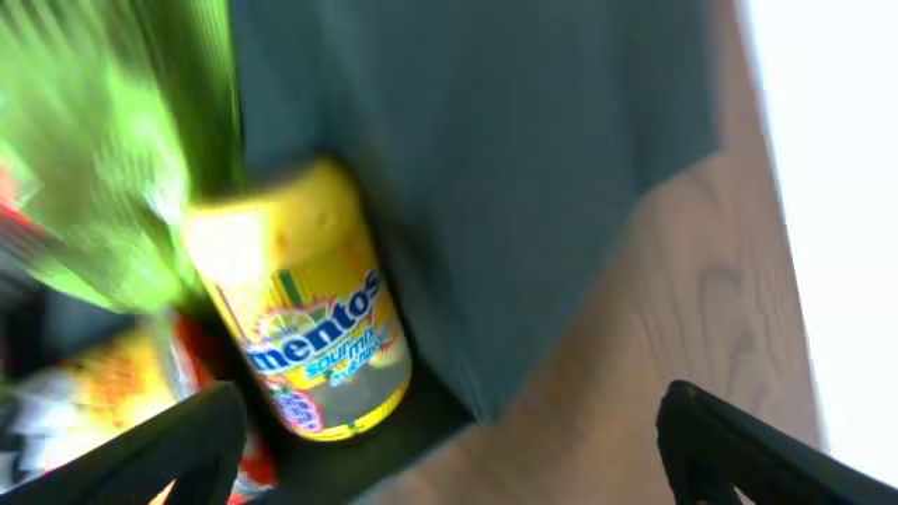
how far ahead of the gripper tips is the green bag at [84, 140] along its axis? 5.1 centimeters.
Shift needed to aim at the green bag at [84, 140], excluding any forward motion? Left: 9.8 centimeters, up: 4.7 centimeters.
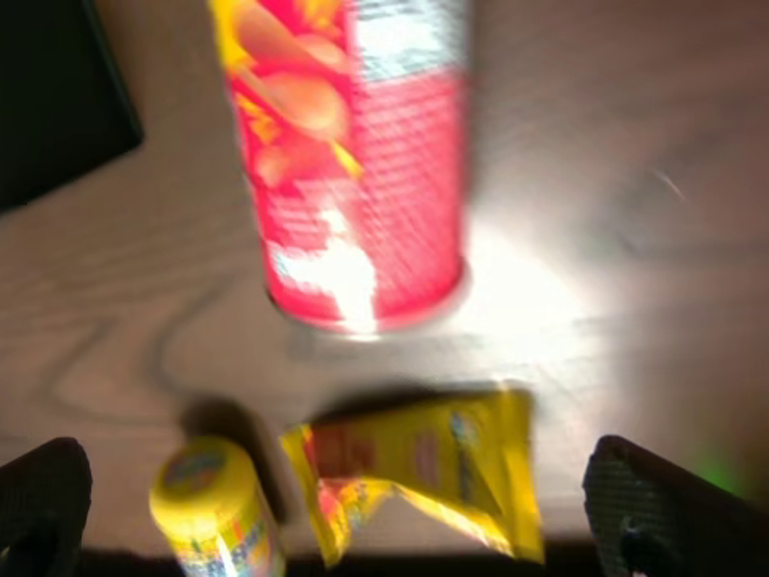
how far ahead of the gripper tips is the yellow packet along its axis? 9.7 centimeters.
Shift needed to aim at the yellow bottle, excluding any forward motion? Left: 5.8 centimeters, down: 13.8 centimeters.
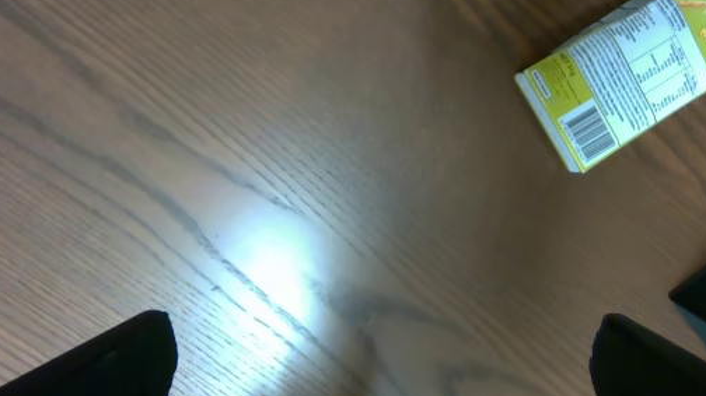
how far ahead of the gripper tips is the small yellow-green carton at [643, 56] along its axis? 22.1 centimeters.
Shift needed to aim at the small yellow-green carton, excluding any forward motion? Right: 16.8 centimeters, up: 1.4 centimeters.
